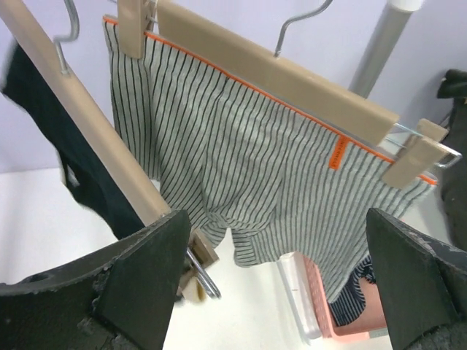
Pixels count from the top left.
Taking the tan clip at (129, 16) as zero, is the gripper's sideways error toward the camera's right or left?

right

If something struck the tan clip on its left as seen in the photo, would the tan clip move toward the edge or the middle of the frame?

the middle

